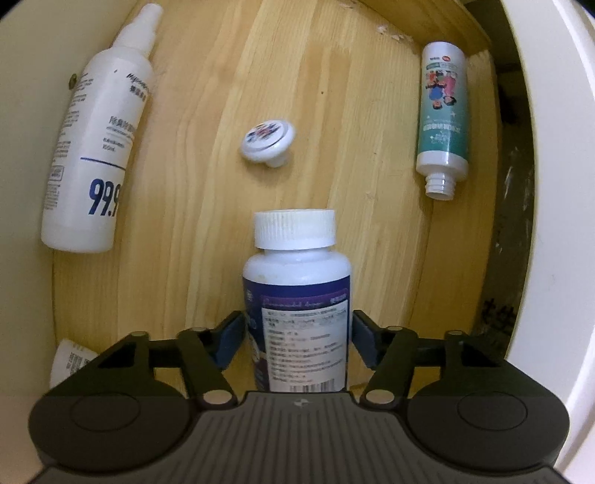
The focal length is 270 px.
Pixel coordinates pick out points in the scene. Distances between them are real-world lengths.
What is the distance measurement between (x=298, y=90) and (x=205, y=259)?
0.12 m

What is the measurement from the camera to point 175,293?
14.3 centimetres

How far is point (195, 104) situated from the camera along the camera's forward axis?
0.14 meters

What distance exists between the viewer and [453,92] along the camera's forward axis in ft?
0.52

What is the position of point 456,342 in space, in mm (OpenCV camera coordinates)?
(52, 31, 76)

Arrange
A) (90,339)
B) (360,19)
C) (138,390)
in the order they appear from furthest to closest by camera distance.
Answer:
(360,19) > (90,339) > (138,390)

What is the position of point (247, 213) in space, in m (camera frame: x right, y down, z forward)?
(-0.031, -0.020, 0.155)

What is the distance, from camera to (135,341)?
0.07 metres

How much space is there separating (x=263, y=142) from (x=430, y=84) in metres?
0.15

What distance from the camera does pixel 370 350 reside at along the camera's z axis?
0.325 ft

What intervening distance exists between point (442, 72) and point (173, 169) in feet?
0.68

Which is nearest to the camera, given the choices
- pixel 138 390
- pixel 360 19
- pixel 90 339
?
pixel 138 390

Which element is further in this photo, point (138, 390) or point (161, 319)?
point (161, 319)

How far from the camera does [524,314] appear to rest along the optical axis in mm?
112

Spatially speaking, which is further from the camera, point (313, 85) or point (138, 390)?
point (313, 85)

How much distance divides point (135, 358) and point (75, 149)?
0.298ft

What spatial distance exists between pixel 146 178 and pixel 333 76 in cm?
14.2

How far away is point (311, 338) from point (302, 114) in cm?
13.4

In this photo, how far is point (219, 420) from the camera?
0.05 metres

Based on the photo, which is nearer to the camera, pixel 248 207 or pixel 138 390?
pixel 138 390

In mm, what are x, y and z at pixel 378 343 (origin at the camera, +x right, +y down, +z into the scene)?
(29, 35, 94)

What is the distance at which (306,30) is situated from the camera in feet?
0.51

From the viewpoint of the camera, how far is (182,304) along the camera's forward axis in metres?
0.14
